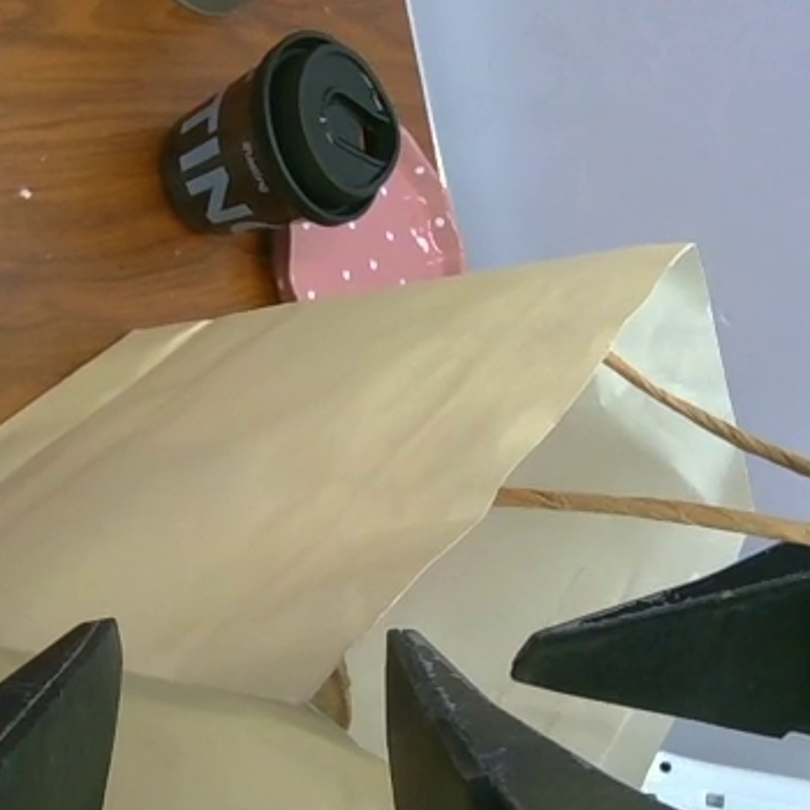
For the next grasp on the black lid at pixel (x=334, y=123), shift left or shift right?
right
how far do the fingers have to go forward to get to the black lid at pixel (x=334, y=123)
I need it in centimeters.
33.1
